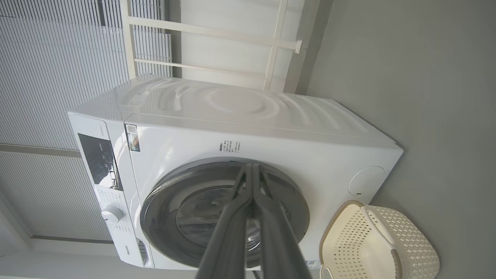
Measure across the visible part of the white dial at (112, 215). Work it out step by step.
Physical size ≈ 5.3 cm
Endpoints: (105, 207), (118, 221)
Size in the image = sqrt((118 - 105)^2 + (221 - 207)^2) = 19 px
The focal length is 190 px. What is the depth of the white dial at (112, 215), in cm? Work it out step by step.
Distance from the camera = focal length * physical size / size in the image = 190 * 5.3 / 19 = 53.0 cm
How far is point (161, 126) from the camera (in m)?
0.396
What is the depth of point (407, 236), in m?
0.379
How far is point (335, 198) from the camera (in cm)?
53.0
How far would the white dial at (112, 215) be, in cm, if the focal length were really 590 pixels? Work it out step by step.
Distance from the camera = focal length * physical size / size in the image = 590 * 5.3 / 19 = 164.6 cm
